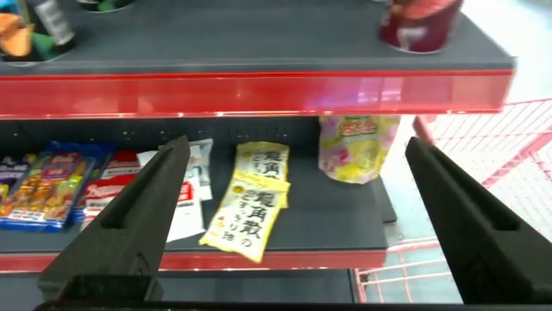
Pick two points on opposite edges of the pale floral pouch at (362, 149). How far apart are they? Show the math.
Physical size ≈ 15.4 cm
Opposite edges: (319, 149), (390, 149)
Size in the image = 390 - 319 = 71 px
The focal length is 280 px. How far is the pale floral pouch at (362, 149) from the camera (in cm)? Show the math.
Distance from the camera = focal length * physical size / size in the image = 280 * 15.4 / 71 = 60.7 cm
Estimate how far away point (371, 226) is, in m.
0.598
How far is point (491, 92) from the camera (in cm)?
25.7
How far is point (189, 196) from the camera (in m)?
0.606
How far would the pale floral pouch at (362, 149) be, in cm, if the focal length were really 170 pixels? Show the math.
Distance from the camera = focal length * physical size / size in the image = 170 * 15.4 / 71 = 36.9 cm
